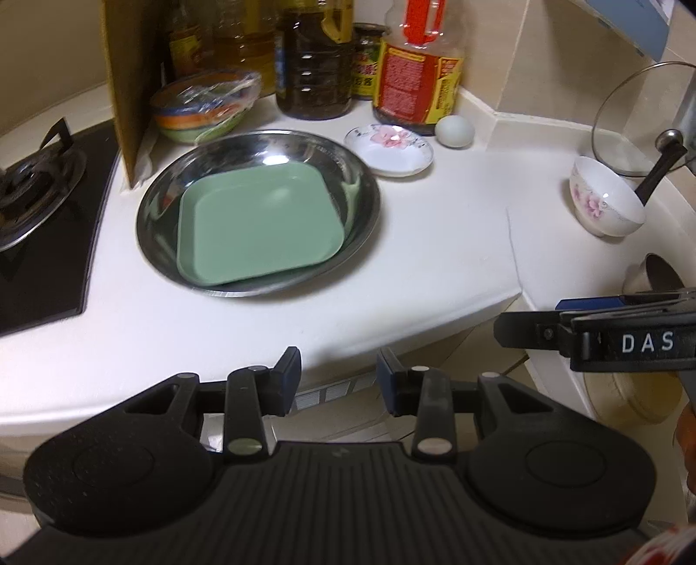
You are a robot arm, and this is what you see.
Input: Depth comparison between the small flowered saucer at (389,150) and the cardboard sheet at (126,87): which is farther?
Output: the small flowered saucer
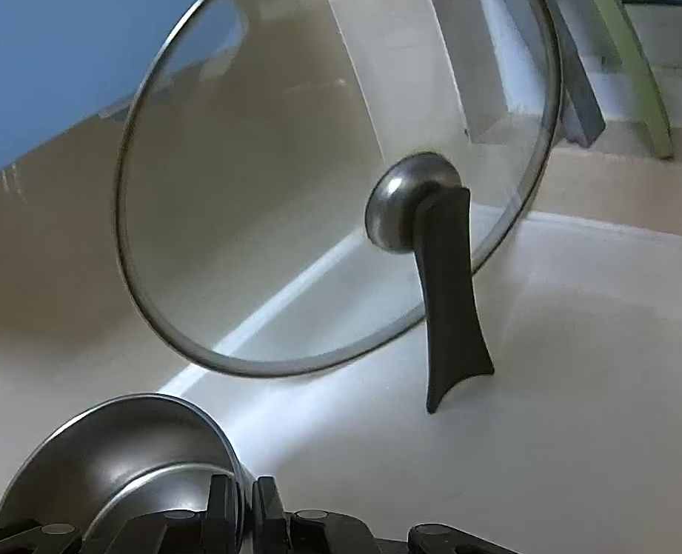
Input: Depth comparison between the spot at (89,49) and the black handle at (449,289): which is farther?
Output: the black handle at (449,289)
